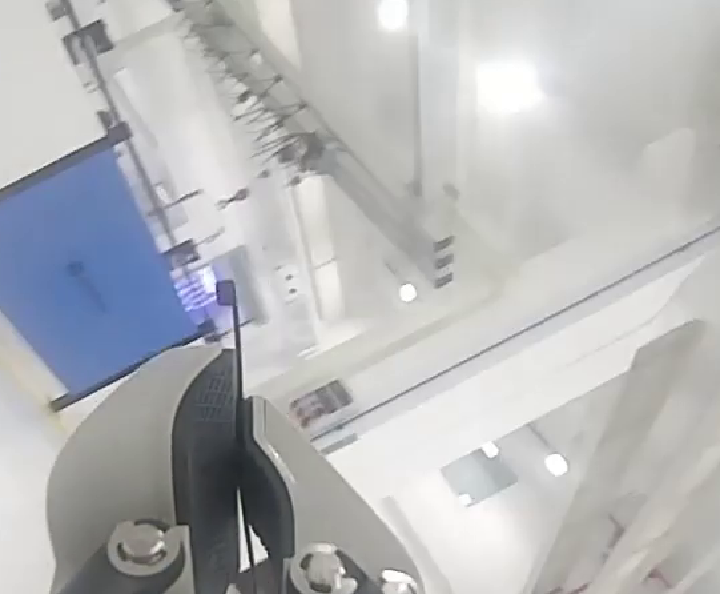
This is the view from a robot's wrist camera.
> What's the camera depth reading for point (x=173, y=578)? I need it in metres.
approx. 0.08 meters
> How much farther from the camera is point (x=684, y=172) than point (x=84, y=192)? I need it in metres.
approx. 2.20 meters
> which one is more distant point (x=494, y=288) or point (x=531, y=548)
point (x=531, y=548)
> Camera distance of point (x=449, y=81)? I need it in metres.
approx. 5.25 meters
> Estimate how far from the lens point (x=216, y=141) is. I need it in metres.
approx. 5.89 meters
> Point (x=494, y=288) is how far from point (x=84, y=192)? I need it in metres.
approx. 3.33 meters
